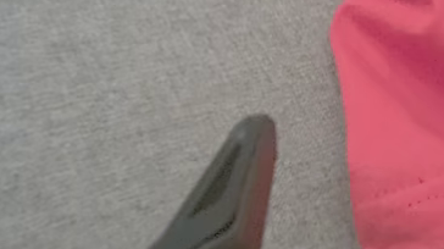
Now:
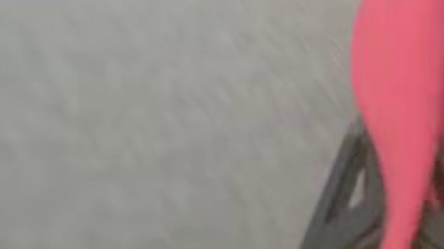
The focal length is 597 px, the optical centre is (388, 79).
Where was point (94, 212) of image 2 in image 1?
out of view
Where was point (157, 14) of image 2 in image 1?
out of view
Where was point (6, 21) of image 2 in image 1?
out of view
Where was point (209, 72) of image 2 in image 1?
out of view
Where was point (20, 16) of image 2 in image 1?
out of view
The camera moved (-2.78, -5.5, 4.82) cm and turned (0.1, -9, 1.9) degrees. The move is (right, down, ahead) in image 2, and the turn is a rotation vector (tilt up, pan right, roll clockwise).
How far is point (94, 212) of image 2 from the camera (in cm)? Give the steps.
Match in image 1: out of view, so can't triangulate
Depth by eye ≈ 13.6 cm
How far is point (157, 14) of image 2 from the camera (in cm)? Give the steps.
Match in image 1: out of view, so can't triangulate
Depth by eye ≈ 18.1 cm
